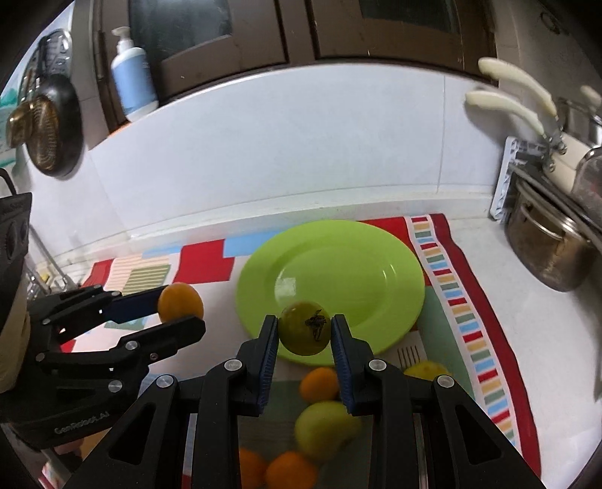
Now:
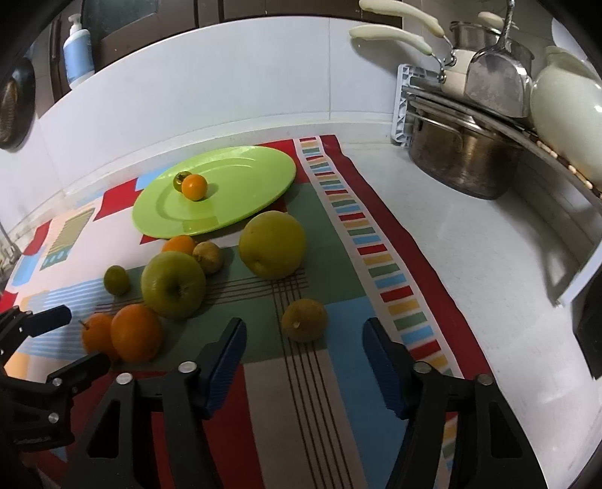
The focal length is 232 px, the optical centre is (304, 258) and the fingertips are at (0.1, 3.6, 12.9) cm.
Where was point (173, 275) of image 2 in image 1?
[343, 435]
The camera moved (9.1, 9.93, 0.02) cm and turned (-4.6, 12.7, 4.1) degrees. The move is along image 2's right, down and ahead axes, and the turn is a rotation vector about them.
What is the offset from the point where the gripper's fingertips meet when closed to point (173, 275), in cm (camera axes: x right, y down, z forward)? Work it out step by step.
In image 1: (343, 435)
Lens distortion: too large to triangulate
Estimated depth ≈ 13.5 cm
Right of the camera ≈ -8.6 cm
Down from the camera ≈ 1.1 cm
From the fingertips = (right, down, depth) − fingertips = (-8.6, 1.1, 13.5) − (0.1, 3.6, 12.9) = (-8.7, -2.5, 0.6) cm
Between the fingers? no
